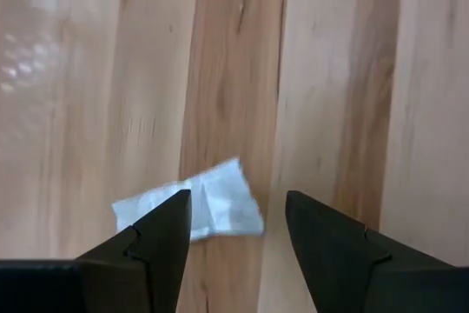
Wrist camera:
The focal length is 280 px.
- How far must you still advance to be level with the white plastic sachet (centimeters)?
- The white plastic sachet is 1.3 cm ahead.
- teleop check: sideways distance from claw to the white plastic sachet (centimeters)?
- Maybe 0.5 cm to the left.
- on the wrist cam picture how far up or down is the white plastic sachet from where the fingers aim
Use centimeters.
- Roughly 1.0 cm down.
